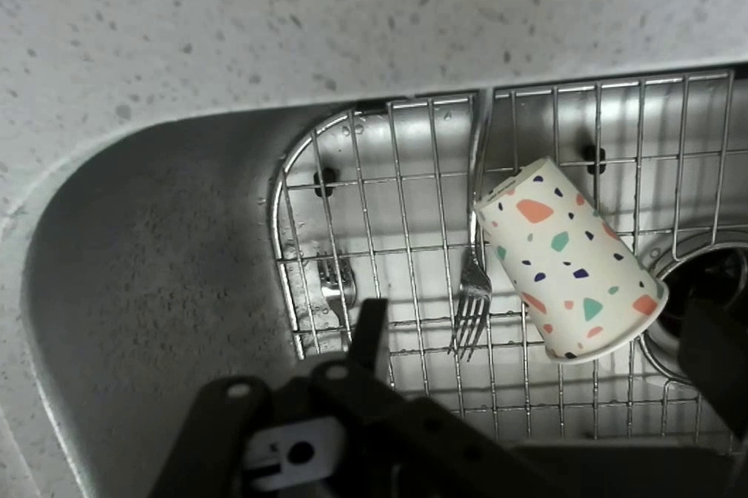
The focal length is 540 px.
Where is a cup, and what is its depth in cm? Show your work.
Location: (570, 263)
Endpoints: (518, 295), (612, 230)
Size in pixels = sqrt((612 - 518)**2 + (295 - 230)**2) = 114 px
Actual size ~ 6.7 cm
Distance = focal length * actual size / size in pixels = 540 * 6.7 / 114 = 31.7 cm
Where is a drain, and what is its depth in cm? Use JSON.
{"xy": [723, 285], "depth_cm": 46.9}
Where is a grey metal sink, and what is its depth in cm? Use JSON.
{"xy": [152, 285], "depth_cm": 28.5}
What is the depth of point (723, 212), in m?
0.383
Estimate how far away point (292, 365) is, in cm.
44.7
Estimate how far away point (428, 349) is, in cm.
43.9
